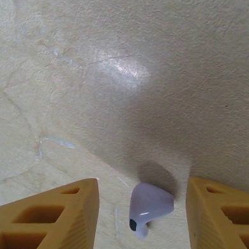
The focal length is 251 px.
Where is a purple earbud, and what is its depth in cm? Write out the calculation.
Position in the image: (151, 202)
Endpoints: (129, 221), (164, 190)
Size in the image = sqrt((164 - 129)**2 + (221 - 190)**2) = 47 px
Actual size ~ 1.7 cm
Depth = focal length * actual size / size in the image = 251 * 1.7 / 47 = 9.1 cm
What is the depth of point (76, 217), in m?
0.067
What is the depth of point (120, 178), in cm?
10.2
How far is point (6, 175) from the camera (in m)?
0.140
